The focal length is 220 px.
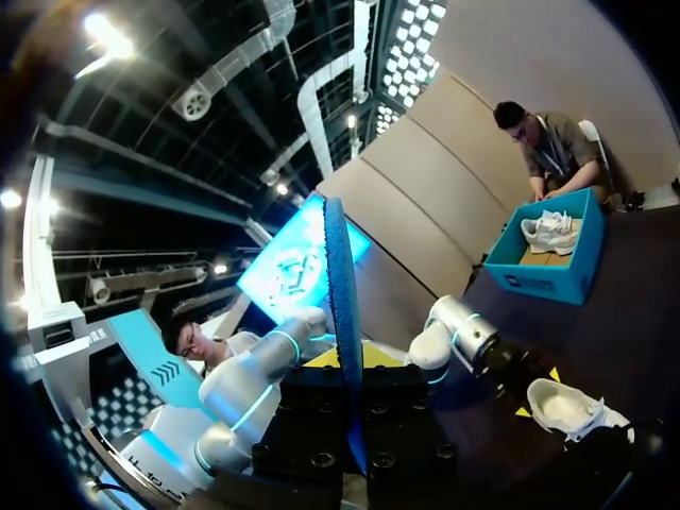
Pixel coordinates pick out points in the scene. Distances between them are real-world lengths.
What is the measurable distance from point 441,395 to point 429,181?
83.72 inches

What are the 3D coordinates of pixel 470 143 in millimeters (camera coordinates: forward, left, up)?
(2086, -1327, 1356)

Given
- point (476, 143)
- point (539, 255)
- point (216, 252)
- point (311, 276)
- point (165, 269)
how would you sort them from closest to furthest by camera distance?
point (539, 255), point (311, 276), point (476, 143), point (165, 269), point (216, 252)

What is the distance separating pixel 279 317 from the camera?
1.773 meters

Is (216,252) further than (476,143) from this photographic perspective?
Yes

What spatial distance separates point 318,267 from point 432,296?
1.103m

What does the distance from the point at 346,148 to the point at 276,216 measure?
318.0 cm

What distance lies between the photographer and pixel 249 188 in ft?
19.386

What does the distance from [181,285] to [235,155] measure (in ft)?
13.375

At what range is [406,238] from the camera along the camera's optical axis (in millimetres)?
2072

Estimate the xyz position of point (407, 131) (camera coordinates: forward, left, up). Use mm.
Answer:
(2163, -585, 1458)

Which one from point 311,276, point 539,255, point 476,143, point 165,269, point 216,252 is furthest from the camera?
point 216,252

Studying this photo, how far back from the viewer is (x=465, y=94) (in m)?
1.854

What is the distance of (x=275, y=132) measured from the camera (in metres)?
4.874

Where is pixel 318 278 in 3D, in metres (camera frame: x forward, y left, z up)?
(1.817, 0.303, -0.144)

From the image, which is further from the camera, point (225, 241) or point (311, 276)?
point (225, 241)

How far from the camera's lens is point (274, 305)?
1.769 metres

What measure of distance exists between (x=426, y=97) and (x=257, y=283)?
270.8 cm

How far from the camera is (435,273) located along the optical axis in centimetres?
208.2

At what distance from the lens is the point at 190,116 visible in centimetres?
276.6

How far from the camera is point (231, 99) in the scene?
124.48 inches

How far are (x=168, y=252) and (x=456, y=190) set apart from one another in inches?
244.69

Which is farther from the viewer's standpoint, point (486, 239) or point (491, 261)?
point (486, 239)
